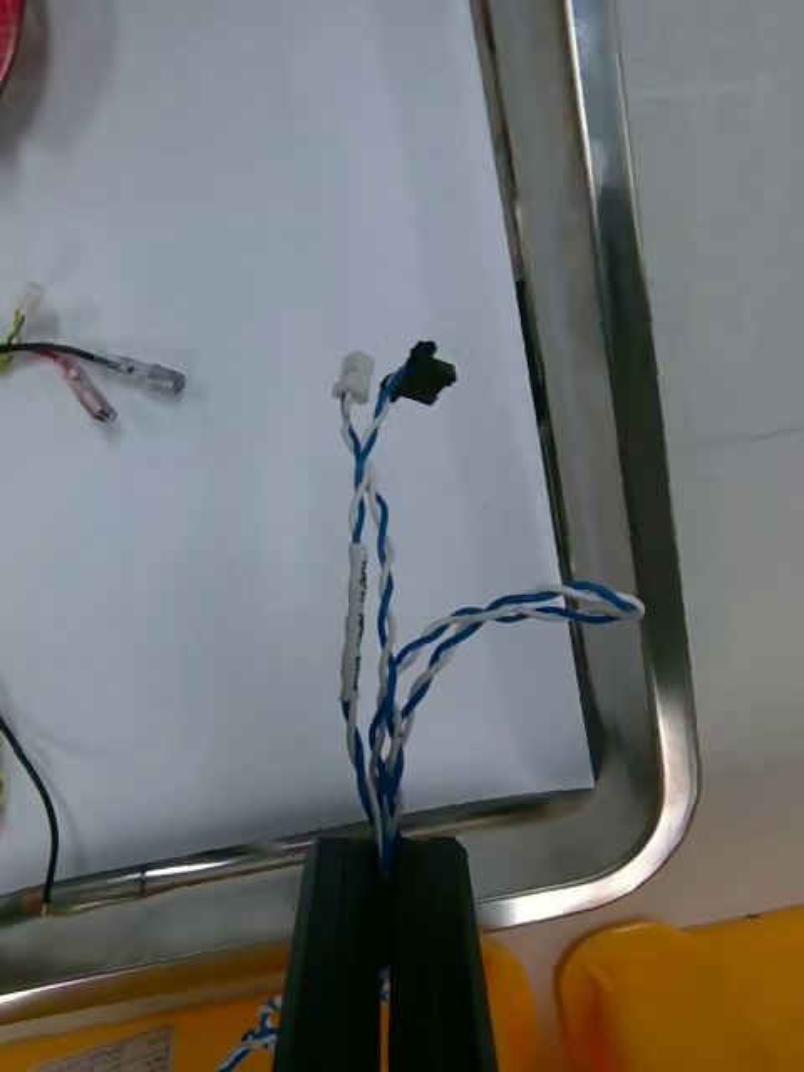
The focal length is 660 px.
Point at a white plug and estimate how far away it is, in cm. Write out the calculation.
Position in the image: (355, 374)
Edges: (350, 394), (360, 351)
Span in the image = √((360 - 350)² + (394 - 351)²) = 44 px
True span ≈ 1.2 cm
Distance from the camera = focal length × true span / span in the image = 660 × 1.2 / 44 = 18.0 cm
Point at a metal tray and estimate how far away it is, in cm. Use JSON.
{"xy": [556, 109], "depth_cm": 14.8}
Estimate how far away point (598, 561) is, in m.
0.182
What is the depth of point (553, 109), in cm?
15.0
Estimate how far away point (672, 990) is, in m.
0.204
